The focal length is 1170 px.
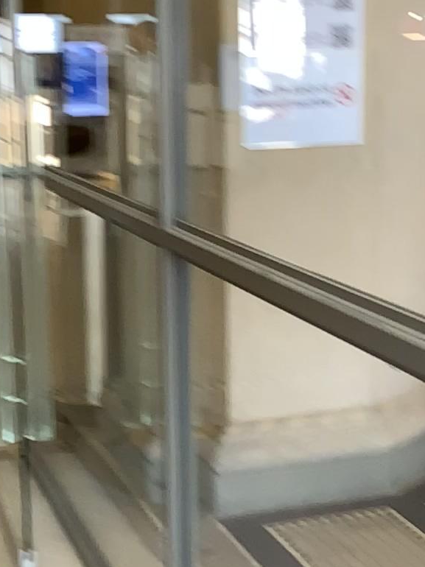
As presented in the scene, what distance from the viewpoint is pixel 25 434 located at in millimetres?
3511

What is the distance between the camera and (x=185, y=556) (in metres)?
2.68

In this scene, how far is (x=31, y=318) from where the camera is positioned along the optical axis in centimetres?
350

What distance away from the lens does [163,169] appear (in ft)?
8.52

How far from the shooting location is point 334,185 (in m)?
3.98

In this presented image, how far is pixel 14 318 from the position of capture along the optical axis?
11.4 ft

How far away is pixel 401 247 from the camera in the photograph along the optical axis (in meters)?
4.26

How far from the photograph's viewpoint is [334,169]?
13.0 ft

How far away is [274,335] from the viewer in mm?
4000
